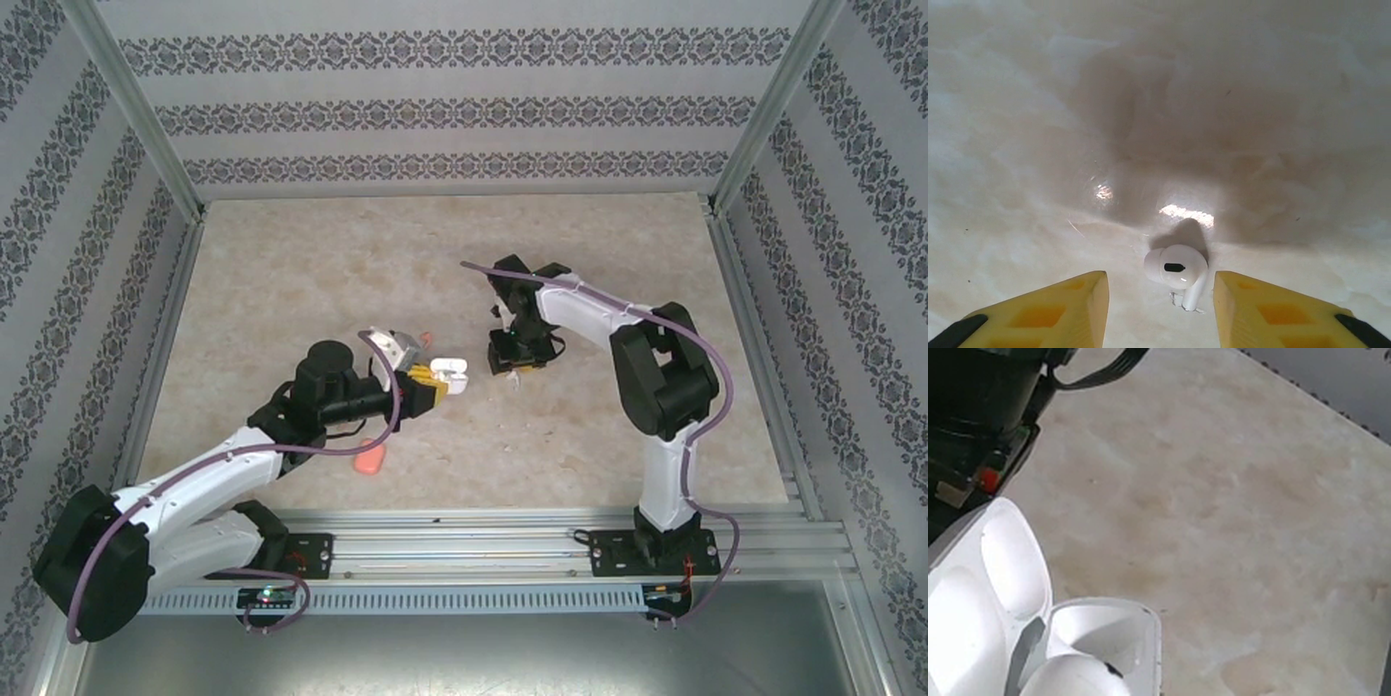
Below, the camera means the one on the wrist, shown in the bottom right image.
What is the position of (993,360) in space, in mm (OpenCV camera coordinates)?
(-51, -50, 205)

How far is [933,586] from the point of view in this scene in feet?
0.252

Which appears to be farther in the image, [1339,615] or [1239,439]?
[1239,439]

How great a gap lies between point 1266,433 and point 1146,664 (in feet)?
1.583

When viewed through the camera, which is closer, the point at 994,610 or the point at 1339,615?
the point at 994,610

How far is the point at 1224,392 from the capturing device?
1.907ft

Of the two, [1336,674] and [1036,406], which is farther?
[1336,674]

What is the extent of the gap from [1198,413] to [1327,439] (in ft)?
0.423

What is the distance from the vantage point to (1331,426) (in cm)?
62.2

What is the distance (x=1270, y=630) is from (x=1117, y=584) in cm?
9.7

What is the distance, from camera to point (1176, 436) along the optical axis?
1.648ft

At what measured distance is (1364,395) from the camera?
70.8 centimetres

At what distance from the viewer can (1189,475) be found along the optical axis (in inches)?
18.73

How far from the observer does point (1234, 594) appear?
413 millimetres

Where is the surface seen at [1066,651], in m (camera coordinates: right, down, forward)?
(-0.015, 0.020, 0.106)

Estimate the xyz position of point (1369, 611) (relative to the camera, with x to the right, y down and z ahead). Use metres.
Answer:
(0.134, 0.058, 0.460)

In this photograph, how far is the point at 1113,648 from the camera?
0.362 feet

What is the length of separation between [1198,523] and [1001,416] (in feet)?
0.782

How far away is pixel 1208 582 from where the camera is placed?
410mm

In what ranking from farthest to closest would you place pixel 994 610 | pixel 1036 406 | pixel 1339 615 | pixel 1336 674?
pixel 1339 615, pixel 1336 674, pixel 1036 406, pixel 994 610

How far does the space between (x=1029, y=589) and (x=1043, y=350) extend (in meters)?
0.123

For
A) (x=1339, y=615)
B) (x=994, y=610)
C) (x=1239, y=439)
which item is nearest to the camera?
(x=994, y=610)

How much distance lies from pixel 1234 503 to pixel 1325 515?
3.19 inches
